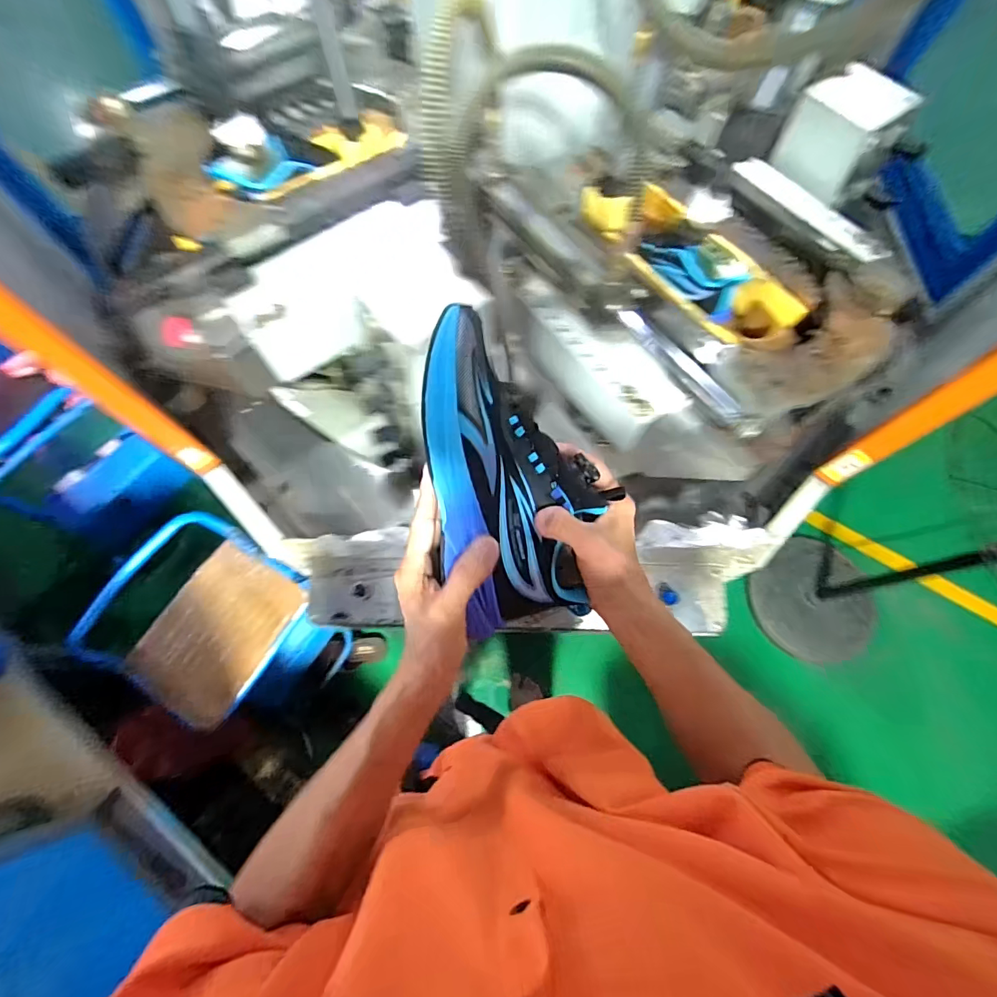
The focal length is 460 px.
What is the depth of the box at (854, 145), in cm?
76.2
